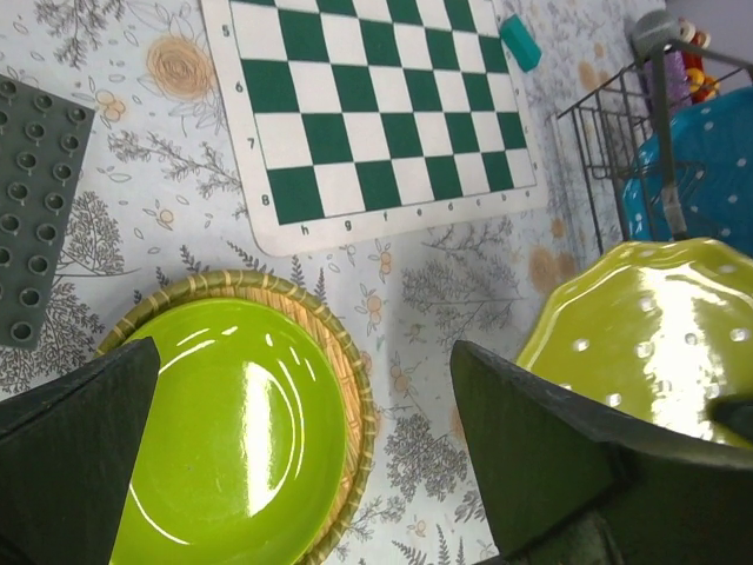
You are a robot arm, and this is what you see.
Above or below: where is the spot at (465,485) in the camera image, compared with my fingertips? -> In the camera image, the spot at (465,485) is below the fingertips.
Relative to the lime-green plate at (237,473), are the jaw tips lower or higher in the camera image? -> In the camera image, the jaw tips appear higher than the lime-green plate at (237,473).
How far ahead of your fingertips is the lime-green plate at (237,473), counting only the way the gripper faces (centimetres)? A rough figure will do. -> 2 centimetres forward.
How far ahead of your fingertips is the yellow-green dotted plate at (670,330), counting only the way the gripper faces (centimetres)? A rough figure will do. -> 9 centimetres forward.
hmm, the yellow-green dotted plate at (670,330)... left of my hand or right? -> Right, judging by the image.
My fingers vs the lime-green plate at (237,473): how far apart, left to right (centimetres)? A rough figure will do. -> Roughly 4 centimetres left for the lime-green plate at (237,473).
